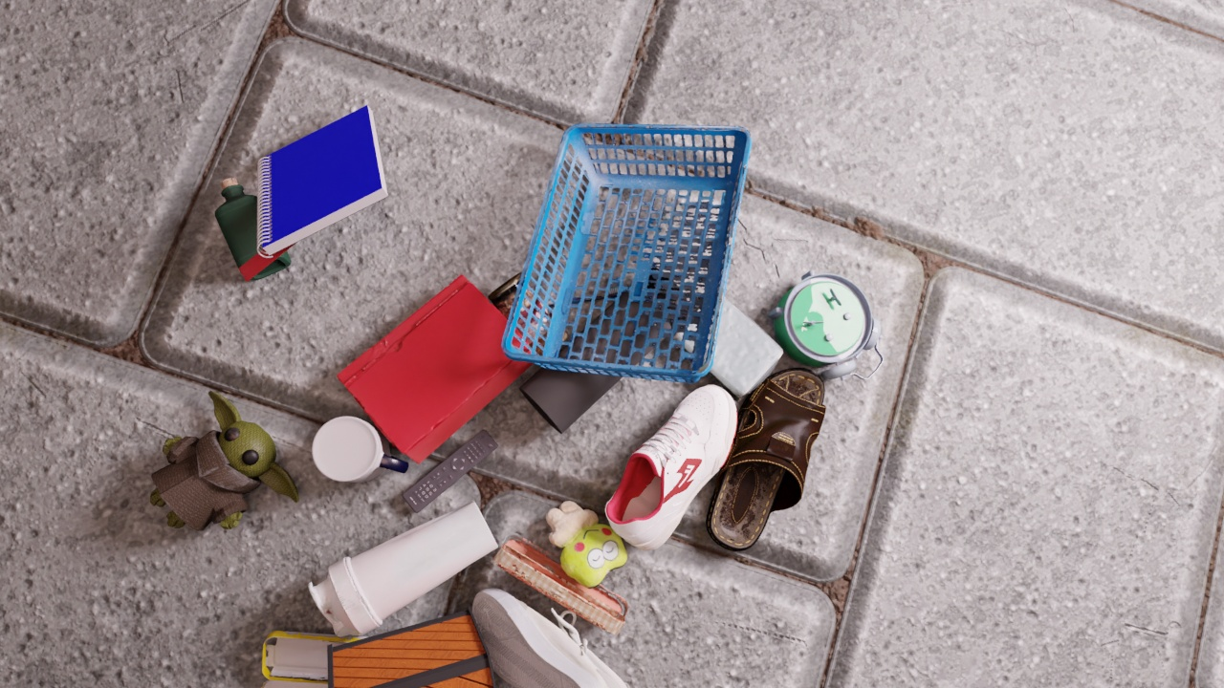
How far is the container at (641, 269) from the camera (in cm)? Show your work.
Opposite edges: (648, 124), (603, 374)
Physical size across the line of sight ≈ 32.3 cm
Size in pixels = sqrt((648 - 603)^2 + (374 - 124)^2) = 254 px
Focal length ≈ 880 px
Depth = focal length * physical size / size in pixels = 880 * 32.3 / 254 = 111.9 cm
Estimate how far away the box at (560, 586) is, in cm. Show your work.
Opposite edges: (500, 546), (625, 621)
Physical size across the line of sight ≈ 18.4 cm
Size in pixels = sqrt((625 - 500)^2 + (621 - 546)^2) = 146 px
Depth = focal length * physical size / size in pixels = 880 * 18.4 / 146 = 110.9 cm
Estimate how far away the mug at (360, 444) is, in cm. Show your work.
Opposite edges: (314, 463), (408, 463)
Physical size across the line of sight ≈ 11.8 cm
Size in pixels = 408 - 314 = 94 px
Depth = focal length * physical size / size in pixels = 880 * 11.8 / 94 = 110.5 cm
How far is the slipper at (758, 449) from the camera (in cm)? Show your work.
Opposite edges: (798, 369), (739, 551)
Physical size across the line of sight ≈ 25.4 cm
Size in pixels = sqrt((798 - 739)^2 + (551 - 369)^2) = 191 px
Depth = focal length * physical size / size in pixels = 880 * 25.4 / 191 = 117.0 cm
